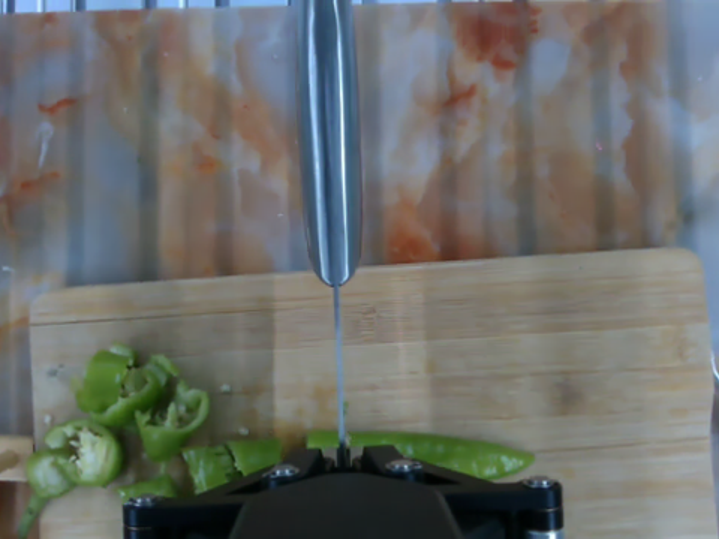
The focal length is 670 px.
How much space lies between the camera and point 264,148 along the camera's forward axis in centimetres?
36.5

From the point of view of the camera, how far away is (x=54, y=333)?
0.34m

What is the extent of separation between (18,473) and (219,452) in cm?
10.6

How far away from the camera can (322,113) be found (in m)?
0.17

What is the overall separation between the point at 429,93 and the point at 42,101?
211 millimetres

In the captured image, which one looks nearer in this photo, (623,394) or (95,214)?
(623,394)

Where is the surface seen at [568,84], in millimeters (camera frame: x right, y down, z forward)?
(110, -97, 361)

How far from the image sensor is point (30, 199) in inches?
14.45

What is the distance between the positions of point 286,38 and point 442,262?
0.487ft

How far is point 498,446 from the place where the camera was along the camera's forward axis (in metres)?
0.33

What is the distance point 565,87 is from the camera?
361 mm

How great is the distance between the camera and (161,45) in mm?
371

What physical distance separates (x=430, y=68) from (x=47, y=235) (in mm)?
225

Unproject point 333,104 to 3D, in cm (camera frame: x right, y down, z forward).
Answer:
(-0.7, -4.1, 16.9)

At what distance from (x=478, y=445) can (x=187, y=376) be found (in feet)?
0.49

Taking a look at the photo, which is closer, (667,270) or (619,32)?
(667,270)

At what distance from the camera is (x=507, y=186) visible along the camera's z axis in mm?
359

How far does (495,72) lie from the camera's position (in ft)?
1.19

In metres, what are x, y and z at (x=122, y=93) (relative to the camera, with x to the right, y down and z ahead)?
(-0.129, -0.096, 0.370)

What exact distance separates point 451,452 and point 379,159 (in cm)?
15.5
